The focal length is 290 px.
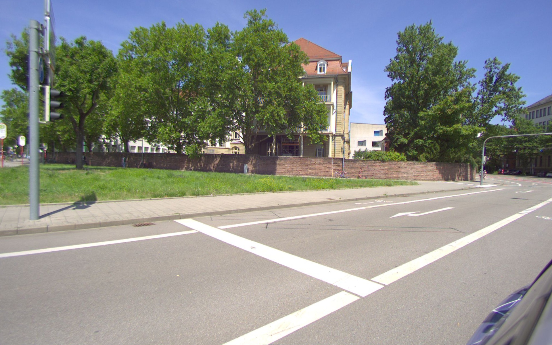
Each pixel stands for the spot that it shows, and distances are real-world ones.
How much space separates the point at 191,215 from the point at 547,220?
36.4ft

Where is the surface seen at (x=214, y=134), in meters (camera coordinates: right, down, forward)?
(-6.68, -3.80, 32.67)

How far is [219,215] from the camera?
8.76 metres

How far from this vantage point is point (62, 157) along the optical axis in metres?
55.4

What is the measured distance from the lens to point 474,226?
25.4ft

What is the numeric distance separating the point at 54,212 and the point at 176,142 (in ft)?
115

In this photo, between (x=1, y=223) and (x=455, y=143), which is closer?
(x=1, y=223)

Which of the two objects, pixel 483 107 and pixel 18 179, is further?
pixel 483 107

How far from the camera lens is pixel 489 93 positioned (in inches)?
1469

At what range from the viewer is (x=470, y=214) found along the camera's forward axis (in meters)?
9.90

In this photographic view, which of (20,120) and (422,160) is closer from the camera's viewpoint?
(422,160)

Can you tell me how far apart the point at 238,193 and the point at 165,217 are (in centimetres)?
524

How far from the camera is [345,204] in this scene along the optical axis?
12.0m

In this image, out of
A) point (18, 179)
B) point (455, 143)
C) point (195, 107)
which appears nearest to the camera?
point (18, 179)

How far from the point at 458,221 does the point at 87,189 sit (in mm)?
12908

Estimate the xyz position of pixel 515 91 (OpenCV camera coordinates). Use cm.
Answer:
(2970, -913, 3478)

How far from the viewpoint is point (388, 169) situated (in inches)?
1328

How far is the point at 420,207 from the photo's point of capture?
37.9ft

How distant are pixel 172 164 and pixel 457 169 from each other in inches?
1515

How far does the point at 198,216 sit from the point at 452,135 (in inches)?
1438

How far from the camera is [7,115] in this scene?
4892cm

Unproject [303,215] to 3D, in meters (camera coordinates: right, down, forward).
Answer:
(1.01, 1.42, 9.14)

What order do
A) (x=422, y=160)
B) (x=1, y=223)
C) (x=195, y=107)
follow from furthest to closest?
(x=422, y=160), (x=195, y=107), (x=1, y=223)
